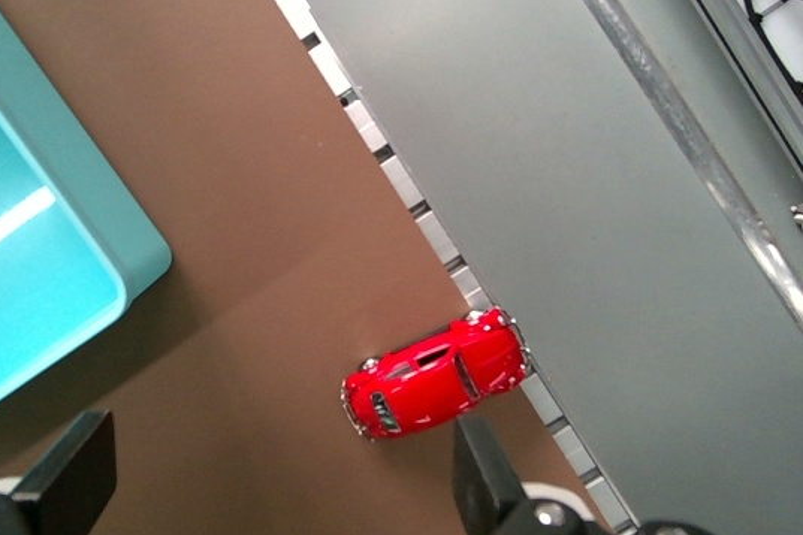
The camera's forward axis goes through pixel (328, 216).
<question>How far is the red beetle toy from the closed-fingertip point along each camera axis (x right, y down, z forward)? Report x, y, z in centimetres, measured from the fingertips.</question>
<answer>7.1, 2.8, 15.7</answer>
